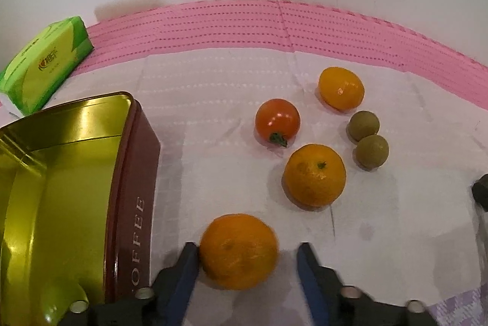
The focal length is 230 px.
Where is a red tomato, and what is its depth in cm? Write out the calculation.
Location: (276, 119)
Endpoints: (254, 120), (300, 124)
Size in pixels = √((300 - 254)² + (124 - 120)²) = 46 px
True size ≈ 3.0 cm
Distance from the camera = focal length × true size / size in pixels = 230 × 3.0 / 46 = 15.0 cm
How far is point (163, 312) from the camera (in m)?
0.07
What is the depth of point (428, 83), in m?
0.21
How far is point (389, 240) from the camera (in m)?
0.14
